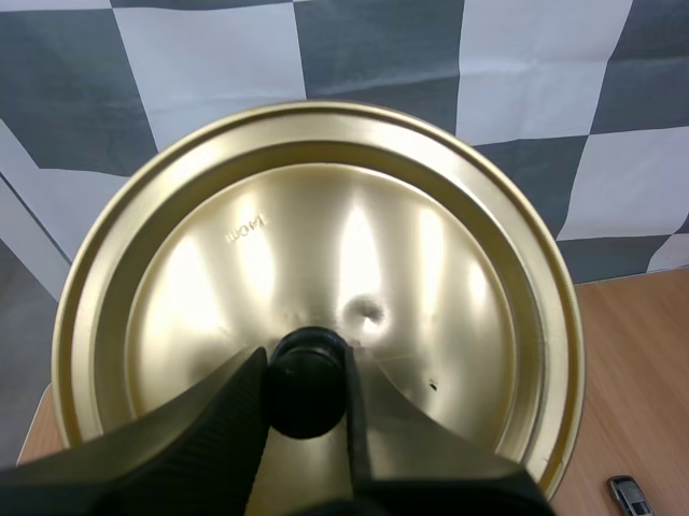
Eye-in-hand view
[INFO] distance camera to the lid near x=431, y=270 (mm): 154
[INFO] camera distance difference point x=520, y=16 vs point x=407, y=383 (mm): 239
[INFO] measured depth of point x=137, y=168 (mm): 436
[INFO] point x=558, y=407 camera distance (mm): 140
